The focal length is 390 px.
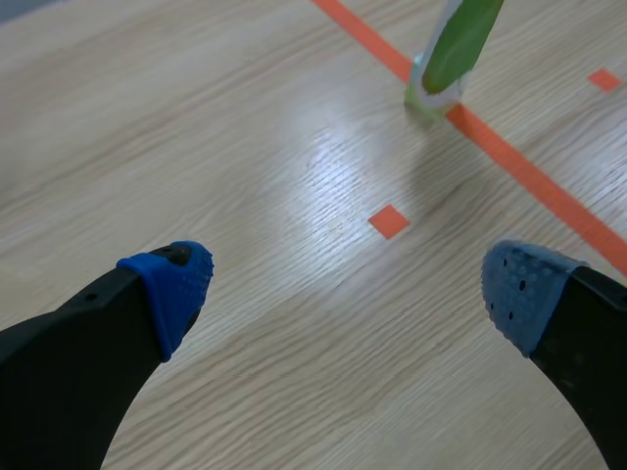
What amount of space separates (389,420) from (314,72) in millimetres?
266

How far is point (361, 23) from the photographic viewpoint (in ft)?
1.121

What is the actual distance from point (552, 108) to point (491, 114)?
47 millimetres

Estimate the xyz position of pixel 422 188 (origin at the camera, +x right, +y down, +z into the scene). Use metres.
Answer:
(0.073, -0.038, 0.265)

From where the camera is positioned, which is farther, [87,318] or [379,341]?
[379,341]

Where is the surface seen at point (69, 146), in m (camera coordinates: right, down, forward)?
(-0.194, -0.076, 0.299)

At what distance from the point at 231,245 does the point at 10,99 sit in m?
0.250

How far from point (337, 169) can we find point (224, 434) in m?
0.182

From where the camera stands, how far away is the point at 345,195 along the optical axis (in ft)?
0.873

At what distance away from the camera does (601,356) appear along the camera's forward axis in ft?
0.260

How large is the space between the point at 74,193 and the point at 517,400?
0.319 m

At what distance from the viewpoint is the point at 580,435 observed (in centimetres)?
19.7

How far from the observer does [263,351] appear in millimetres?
224

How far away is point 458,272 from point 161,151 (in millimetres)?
230

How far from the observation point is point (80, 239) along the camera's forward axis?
0.860 feet

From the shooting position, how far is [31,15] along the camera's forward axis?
372 millimetres

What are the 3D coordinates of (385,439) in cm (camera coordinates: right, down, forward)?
(3.6, 10.3, 20.1)

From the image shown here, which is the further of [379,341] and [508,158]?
[508,158]

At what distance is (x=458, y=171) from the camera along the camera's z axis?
0.884 feet

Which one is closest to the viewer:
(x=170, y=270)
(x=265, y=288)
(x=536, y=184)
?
(x=170, y=270)

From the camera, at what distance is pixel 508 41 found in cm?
32.3

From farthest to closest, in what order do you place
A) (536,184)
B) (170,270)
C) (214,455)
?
1. (536,184)
2. (214,455)
3. (170,270)

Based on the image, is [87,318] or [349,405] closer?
[87,318]
